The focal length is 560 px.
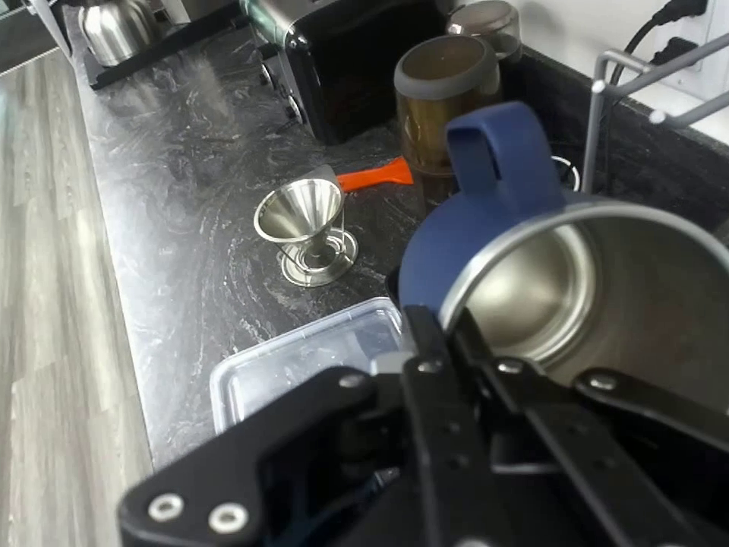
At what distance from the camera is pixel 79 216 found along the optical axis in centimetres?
258.8

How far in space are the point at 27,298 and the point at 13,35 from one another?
3573mm

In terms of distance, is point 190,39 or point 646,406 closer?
point 646,406

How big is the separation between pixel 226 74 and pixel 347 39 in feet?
1.450

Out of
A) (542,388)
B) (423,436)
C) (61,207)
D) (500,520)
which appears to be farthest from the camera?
(61,207)

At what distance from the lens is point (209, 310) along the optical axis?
0.675m

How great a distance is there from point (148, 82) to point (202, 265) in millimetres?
653

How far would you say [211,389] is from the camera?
584mm

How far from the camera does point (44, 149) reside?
10.410 feet

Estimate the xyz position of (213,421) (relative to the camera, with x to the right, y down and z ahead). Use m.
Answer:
(-0.154, 0.151, 0.562)

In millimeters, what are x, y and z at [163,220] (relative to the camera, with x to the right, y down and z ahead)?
(-301, -79, 823)

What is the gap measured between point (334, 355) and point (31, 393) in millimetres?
1777

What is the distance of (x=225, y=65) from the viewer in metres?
1.128

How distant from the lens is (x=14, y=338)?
6.968 ft

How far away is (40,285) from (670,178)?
2416mm

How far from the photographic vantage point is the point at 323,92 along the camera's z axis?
78.0 cm

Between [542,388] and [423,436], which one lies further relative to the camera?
[542,388]

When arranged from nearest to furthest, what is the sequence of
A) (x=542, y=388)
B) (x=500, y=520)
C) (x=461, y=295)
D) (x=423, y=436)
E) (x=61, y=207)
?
(x=500, y=520) → (x=423, y=436) → (x=542, y=388) → (x=461, y=295) → (x=61, y=207)

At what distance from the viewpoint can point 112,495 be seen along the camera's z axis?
155.4 centimetres

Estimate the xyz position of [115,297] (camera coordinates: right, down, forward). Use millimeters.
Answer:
(-968, 93, 2122)

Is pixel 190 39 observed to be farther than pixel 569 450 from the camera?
Yes

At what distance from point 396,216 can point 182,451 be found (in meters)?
0.363

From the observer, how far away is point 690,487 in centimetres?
10.7
